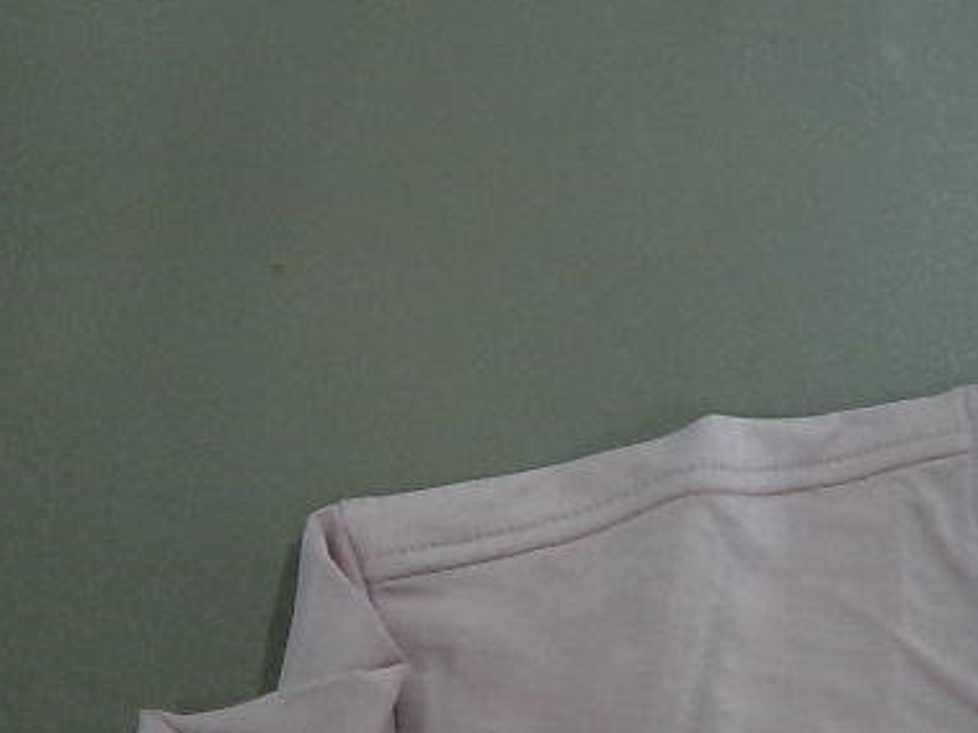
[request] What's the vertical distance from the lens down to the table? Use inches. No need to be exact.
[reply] 8
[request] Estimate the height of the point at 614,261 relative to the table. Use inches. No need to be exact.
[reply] 0
